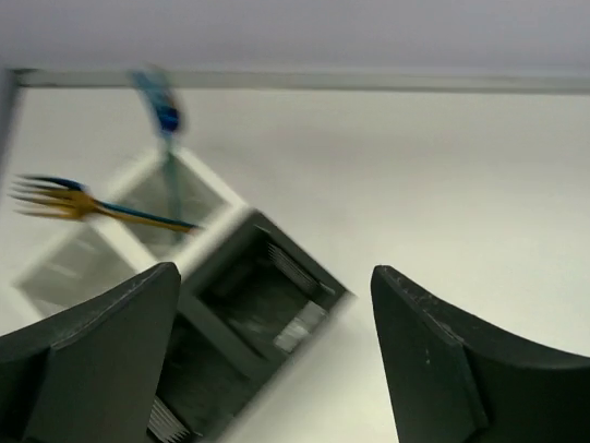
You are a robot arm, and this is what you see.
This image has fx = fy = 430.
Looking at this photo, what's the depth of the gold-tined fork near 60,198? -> 12.7 inches.
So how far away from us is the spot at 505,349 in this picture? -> 2.9 inches.
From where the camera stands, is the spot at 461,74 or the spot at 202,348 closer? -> The spot at 202,348.
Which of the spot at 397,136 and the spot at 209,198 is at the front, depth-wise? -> The spot at 209,198.
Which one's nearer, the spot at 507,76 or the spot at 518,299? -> The spot at 518,299.
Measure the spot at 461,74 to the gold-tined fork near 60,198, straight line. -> 19.6 inches.
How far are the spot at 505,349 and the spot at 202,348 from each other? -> 15.1 inches.
